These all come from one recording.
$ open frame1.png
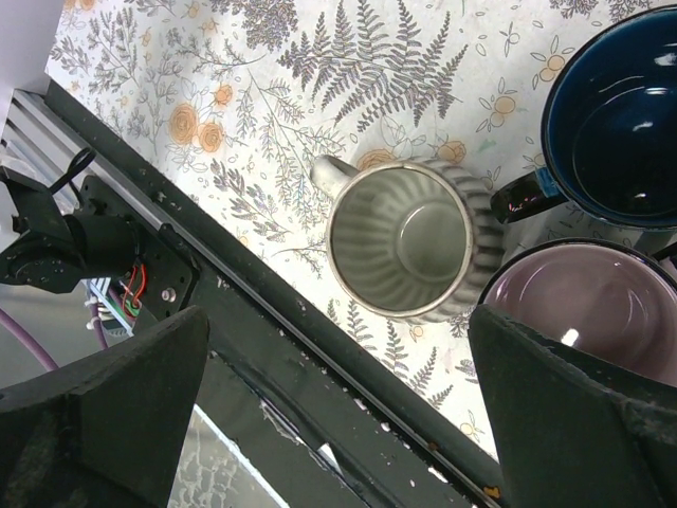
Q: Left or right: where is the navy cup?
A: Right
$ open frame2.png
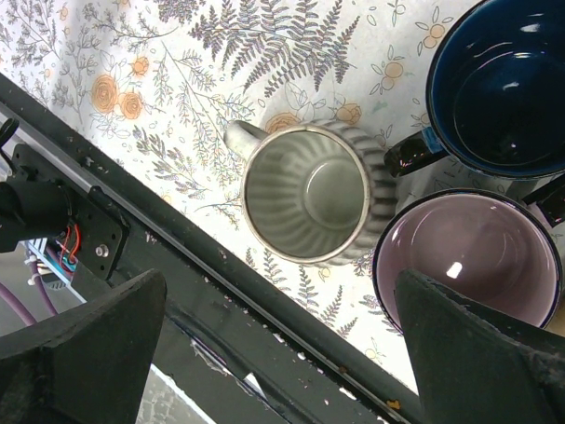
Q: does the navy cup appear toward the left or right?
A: Right
